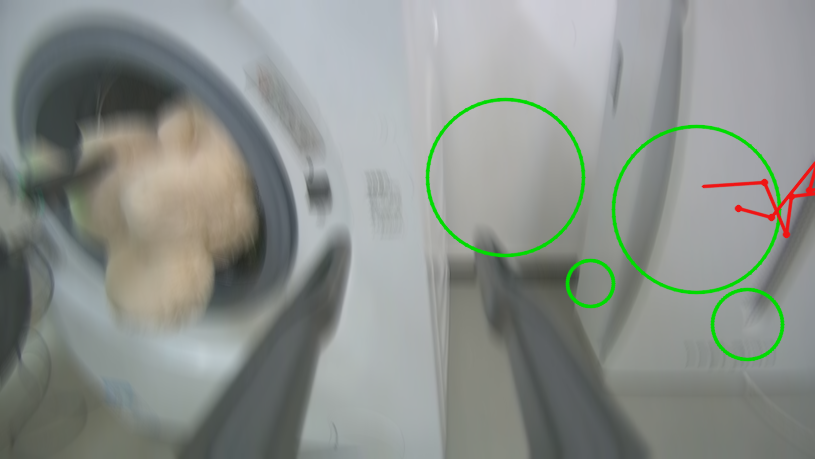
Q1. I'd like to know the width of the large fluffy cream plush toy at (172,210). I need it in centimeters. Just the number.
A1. 17.1

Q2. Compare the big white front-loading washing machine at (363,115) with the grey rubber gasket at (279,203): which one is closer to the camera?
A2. big white front-loading washing machine

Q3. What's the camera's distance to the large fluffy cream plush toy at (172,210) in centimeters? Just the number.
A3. 26.7

